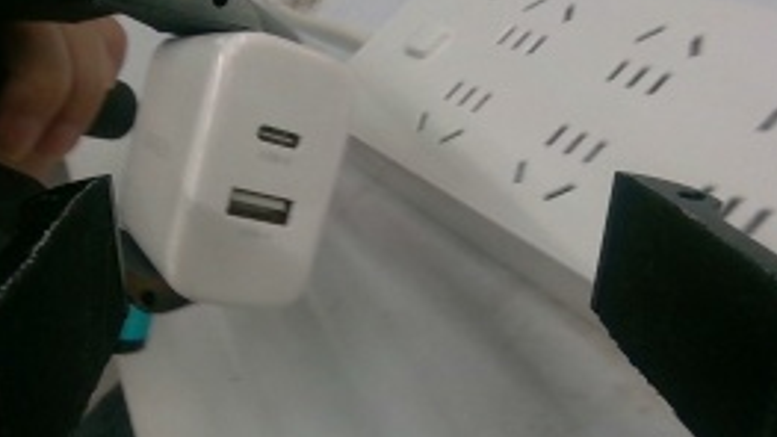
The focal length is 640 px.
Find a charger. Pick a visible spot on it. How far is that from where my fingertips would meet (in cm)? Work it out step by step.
Where the fingertips would meet: at (360, 284), depth ≈ 11.2 cm
Charger: at (243, 116), depth ≈ 11.7 cm
Ahead = object depth − fingertip depth = 11.7 − 11.2 = 0.5 cm
Right of the fingertips ≈ -2.1 cm
Down from the fingertips ≈ -3.0 cm
Distance = √(ahead² + right² + down²) = √(0.5² + (-2.1)² + (-3.0)²) = 3.7 cm
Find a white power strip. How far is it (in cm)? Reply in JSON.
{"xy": [550, 78], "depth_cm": 18.9}
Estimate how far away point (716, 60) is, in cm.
16.3
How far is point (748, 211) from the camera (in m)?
0.139
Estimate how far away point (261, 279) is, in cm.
12.6
